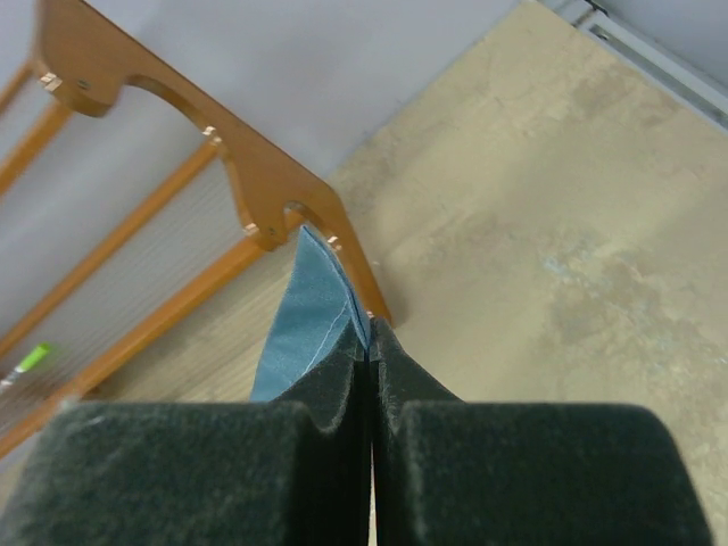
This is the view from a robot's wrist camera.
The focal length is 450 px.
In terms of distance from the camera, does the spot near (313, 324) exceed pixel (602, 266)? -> No.
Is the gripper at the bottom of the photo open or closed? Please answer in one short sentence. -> The gripper is closed.
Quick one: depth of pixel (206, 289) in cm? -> About 35.0 centimetres.
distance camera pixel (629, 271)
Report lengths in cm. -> About 33.8 centimetres.
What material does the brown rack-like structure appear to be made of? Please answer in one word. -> Wood
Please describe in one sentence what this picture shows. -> A dark gripper holds a piece of blue fabric above a mottled beige surface, with a brown rack-like structure with several bars at the left.
